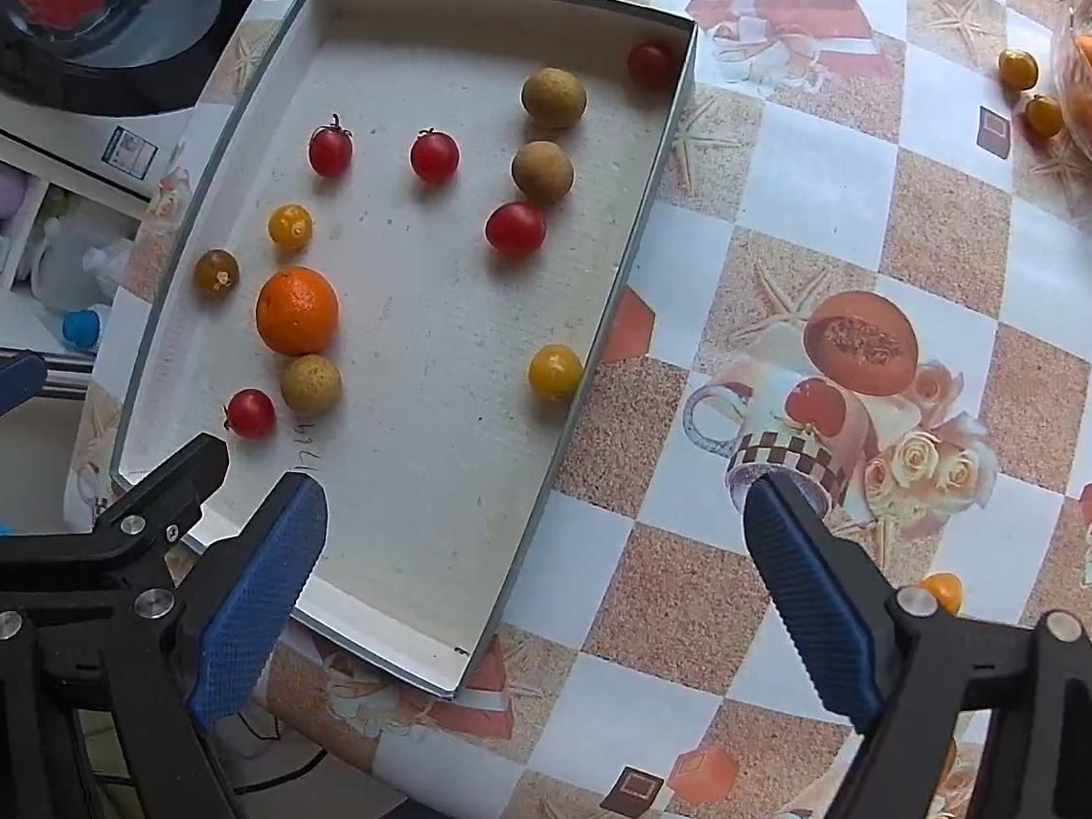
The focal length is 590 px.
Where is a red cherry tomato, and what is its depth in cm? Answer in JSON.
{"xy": [518, 228], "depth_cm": 23.0}
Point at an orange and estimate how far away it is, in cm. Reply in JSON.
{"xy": [295, 306], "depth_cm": 23.1}
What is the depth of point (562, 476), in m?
0.23
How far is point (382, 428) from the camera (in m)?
0.25
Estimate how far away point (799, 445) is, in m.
0.21
